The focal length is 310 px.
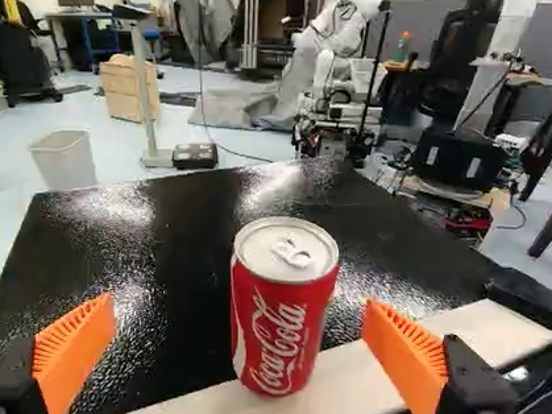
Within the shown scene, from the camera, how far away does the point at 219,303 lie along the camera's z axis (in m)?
0.271

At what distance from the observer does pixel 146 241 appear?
33.7 centimetres

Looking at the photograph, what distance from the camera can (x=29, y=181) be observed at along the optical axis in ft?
6.744

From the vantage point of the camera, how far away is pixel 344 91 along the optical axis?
2333 mm

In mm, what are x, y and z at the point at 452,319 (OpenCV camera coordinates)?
(143, 93, 268)

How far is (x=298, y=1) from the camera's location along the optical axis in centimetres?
473.5

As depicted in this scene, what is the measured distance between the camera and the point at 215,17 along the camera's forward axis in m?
7.189

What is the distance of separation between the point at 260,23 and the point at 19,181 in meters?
4.373

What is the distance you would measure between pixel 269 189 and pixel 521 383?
0.331 metres

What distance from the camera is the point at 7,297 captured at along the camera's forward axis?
0.833 feet

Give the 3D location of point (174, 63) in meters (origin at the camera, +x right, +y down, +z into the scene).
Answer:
(-2.256, -3.138, 6.987)

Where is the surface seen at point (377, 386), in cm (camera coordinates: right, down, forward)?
(6.9, 12.3, 21.4)

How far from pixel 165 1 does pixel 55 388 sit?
30.365ft

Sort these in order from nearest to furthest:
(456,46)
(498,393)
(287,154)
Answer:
(498,393)
(456,46)
(287,154)

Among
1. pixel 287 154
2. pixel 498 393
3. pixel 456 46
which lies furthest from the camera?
pixel 287 154

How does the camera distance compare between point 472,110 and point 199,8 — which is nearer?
point 472,110

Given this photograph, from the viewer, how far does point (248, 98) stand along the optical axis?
3.954 m

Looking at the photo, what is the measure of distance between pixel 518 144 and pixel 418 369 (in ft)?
5.069

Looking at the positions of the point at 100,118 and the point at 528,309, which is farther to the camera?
the point at 100,118

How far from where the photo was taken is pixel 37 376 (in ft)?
0.335

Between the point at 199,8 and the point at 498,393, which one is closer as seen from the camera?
the point at 498,393

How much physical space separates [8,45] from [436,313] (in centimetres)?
499.4

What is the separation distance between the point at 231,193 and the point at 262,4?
5.435m
